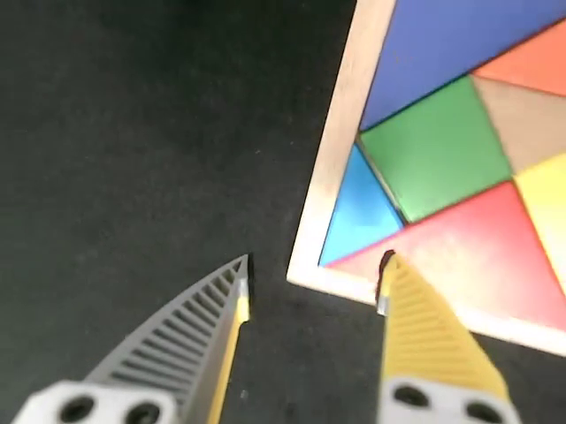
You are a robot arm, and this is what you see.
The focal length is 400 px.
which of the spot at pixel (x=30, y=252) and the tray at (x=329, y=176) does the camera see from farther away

The spot at pixel (x=30, y=252)

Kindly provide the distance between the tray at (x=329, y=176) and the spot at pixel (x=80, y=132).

Approximately 94 mm

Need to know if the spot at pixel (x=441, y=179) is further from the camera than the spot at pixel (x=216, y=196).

No

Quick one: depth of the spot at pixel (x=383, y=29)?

Approximately 116 mm

